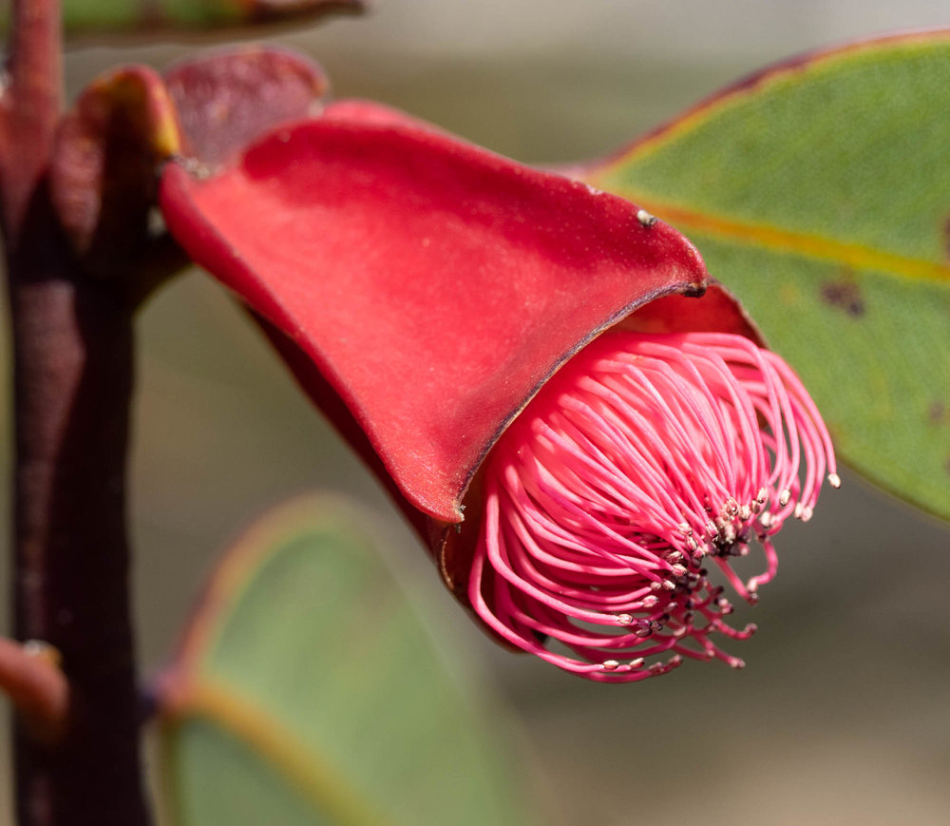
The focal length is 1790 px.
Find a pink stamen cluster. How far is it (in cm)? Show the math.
Pixel: (643, 500)
Opposite edges: (512, 643), (777, 357)
Apparent size = √((777 − 512)² + (643 − 357)²) = 390 px
Actual size ≈ 3.2 cm
Depth = focal length × actual size ÷ apparent size = 1790 × 3.2 ÷ 390 = 14.7 cm
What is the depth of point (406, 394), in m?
0.142
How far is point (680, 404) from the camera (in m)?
0.147
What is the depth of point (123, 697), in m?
0.182
